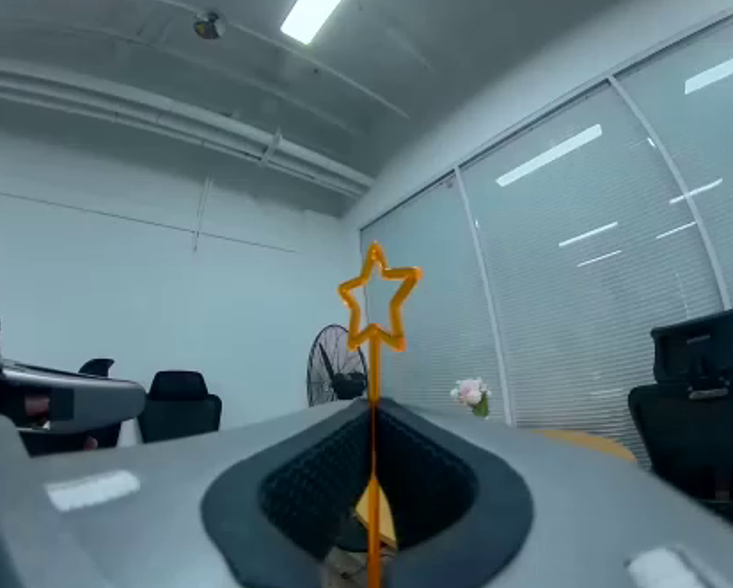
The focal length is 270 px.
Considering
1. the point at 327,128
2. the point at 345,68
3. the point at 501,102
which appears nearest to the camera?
the point at 501,102

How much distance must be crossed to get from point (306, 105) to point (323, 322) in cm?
192.8

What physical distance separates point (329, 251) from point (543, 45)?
244.8 centimetres

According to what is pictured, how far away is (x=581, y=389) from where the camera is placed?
3.460ft

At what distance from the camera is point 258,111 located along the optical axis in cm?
219.8

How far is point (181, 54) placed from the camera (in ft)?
4.473

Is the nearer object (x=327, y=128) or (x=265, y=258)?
(x=265, y=258)

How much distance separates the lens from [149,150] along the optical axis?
1726 mm

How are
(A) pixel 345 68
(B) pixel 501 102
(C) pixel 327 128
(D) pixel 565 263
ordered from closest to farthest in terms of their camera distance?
(D) pixel 565 263 → (B) pixel 501 102 → (A) pixel 345 68 → (C) pixel 327 128

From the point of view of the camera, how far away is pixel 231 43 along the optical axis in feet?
5.308

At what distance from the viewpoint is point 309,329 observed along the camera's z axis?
2254 millimetres

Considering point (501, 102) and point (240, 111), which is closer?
point (501, 102)

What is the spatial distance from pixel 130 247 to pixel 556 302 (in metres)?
2.700

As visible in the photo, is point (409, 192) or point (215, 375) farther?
point (409, 192)

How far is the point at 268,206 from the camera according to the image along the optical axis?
7.629 ft

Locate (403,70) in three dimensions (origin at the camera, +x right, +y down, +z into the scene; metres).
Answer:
(0.340, -2.071, 1.990)

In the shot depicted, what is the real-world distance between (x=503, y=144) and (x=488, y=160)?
0.456 feet

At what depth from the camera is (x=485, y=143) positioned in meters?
1.509

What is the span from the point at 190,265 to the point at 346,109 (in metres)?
2.162

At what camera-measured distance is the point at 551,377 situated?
3.876 feet

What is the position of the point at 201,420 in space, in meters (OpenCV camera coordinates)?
(-1.052, 0.825, 1.513)

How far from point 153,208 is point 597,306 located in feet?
9.490

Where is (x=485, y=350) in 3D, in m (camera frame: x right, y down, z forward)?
(0.691, 0.341, 1.485)
